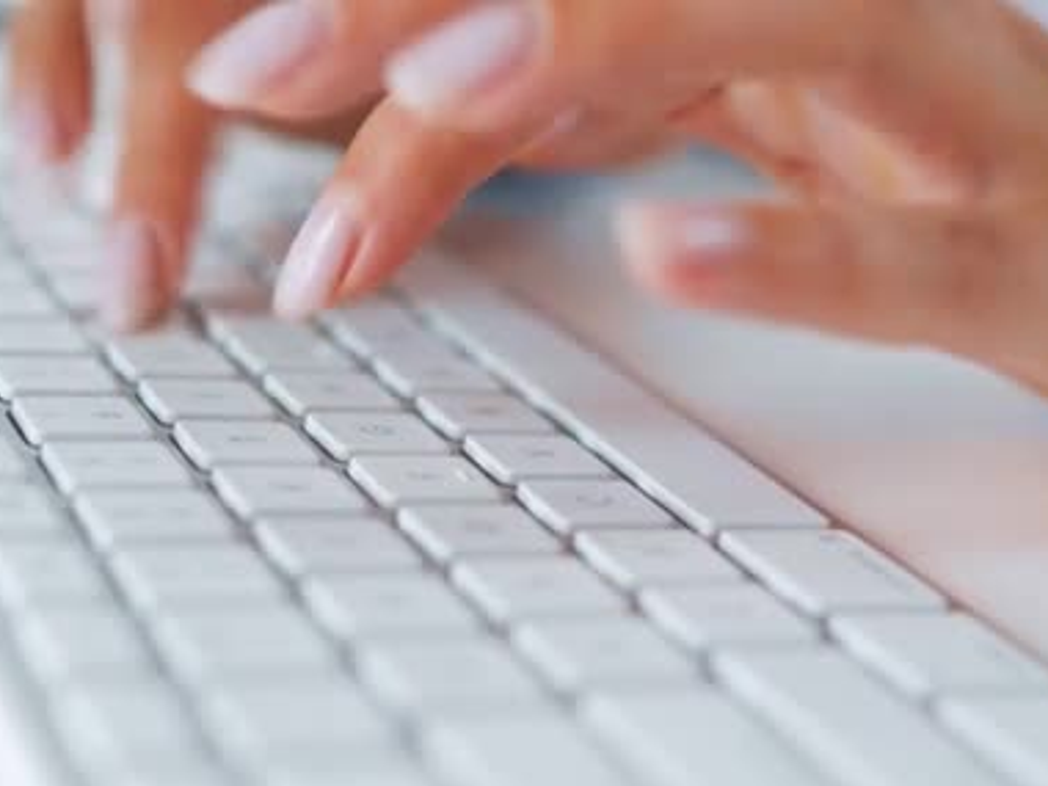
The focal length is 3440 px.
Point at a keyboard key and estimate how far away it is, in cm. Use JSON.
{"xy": [605, 406], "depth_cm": 41.5}
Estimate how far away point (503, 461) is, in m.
0.383
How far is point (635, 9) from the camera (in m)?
0.352
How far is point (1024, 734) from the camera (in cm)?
31.2
